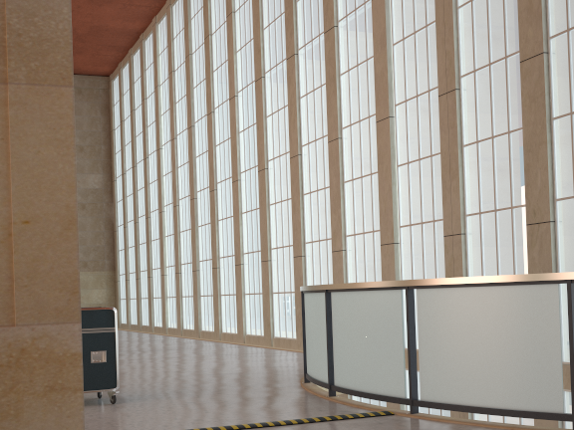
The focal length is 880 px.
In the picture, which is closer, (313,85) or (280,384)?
(280,384)

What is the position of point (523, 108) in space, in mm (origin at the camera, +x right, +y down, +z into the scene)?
(5065, -2259, 19020)

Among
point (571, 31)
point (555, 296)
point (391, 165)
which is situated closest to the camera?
point (555, 296)

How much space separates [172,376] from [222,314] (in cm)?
2103

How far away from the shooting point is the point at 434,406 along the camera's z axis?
1092 cm

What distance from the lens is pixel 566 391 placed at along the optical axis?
17.8 m

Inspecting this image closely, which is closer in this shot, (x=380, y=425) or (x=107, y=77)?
(x=380, y=425)

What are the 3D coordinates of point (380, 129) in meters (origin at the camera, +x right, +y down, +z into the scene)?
(2.63, -2.39, 25.11)

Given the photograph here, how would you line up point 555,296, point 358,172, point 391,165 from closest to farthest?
point 555,296 < point 391,165 < point 358,172

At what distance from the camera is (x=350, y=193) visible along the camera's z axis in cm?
2722

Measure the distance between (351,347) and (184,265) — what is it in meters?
32.9

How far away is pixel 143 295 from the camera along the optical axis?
2126 inches

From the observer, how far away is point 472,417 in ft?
68.3

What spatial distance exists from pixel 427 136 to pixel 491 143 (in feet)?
9.51

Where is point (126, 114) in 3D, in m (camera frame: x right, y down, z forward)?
(-10.46, -6.47, 58.18)

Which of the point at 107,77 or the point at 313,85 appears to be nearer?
the point at 313,85

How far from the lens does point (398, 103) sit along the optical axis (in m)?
24.5

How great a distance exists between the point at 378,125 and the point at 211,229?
16.5 metres

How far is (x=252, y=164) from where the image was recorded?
3551 centimetres

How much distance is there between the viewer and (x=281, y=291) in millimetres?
32596

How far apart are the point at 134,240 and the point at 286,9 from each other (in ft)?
92.1

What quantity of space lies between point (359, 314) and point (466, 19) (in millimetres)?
11203

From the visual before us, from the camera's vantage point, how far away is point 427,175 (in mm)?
22989
